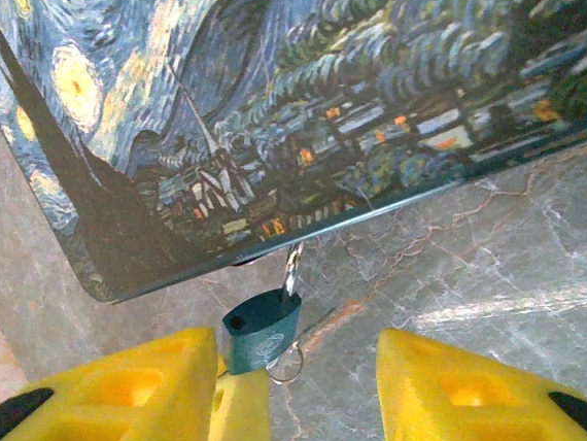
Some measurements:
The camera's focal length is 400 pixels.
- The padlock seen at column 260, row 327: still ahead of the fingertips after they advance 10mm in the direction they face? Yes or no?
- yes
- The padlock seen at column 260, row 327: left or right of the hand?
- Looks like left.
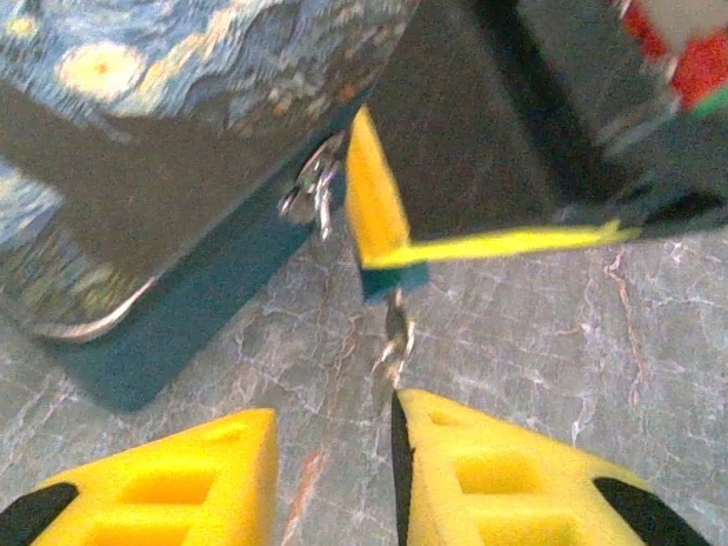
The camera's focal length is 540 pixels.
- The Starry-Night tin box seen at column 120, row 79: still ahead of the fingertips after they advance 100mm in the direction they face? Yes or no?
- no
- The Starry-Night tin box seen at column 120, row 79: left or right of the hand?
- Looks like left.
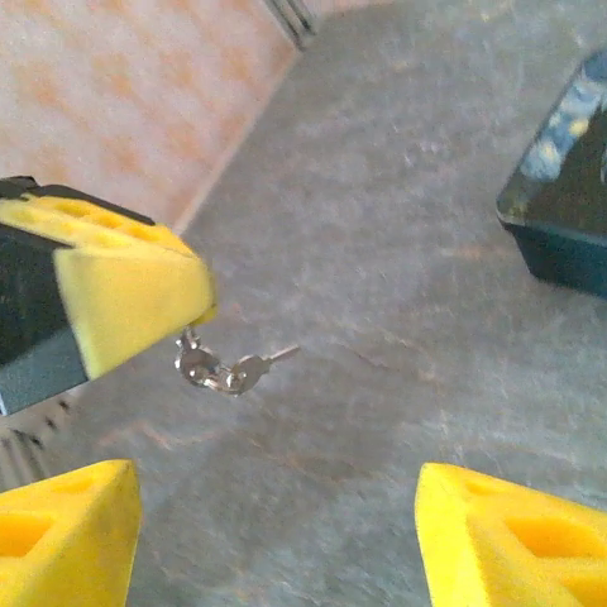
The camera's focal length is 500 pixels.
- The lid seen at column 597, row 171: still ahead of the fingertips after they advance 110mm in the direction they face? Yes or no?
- yes
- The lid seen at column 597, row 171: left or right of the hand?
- Looks like right.
